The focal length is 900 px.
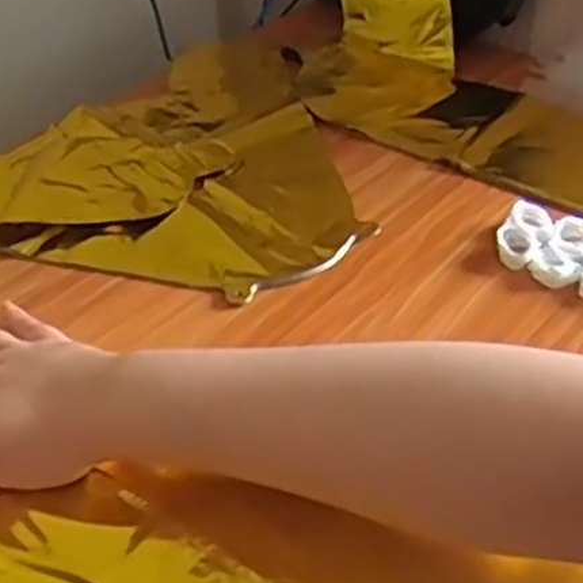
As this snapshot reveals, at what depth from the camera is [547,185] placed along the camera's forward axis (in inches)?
25.75

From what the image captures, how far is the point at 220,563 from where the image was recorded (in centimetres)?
41.3

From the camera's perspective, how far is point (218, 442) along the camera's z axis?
0.416 metres

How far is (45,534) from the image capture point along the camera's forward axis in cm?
42.5

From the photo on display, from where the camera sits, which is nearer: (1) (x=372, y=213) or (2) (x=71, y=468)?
(2) (x=71, y=468)

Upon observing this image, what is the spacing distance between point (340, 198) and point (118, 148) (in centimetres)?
17.8

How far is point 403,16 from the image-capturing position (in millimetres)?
812

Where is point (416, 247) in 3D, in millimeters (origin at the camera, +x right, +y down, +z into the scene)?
(81, -29, 584)

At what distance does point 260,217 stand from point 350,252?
0.074 metres

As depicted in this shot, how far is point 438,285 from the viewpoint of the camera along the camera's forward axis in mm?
557

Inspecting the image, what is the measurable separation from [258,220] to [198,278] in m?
0.074

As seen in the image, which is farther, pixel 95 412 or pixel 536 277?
pixel 536 277

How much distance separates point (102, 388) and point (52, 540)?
7.4 centimetres

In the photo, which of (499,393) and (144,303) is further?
(144,303)

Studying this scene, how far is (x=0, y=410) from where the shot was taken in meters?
0.443

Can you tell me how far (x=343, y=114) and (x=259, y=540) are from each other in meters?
0.482

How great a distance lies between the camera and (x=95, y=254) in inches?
23.50

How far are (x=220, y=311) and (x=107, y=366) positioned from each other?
12.9 centimetres

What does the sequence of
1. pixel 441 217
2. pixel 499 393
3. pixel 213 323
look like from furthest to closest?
1. pixel 441 217
2. pixel 213 323
3. pixel 499 393

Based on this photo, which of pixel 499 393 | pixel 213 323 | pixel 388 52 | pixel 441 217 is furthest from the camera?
pixel 388 52

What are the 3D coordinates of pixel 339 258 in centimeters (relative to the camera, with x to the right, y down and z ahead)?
(3.1, -2.2, 58.2)

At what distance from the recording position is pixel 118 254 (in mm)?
594

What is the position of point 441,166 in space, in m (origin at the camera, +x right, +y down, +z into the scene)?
(0.109, -0.092, 0.662)
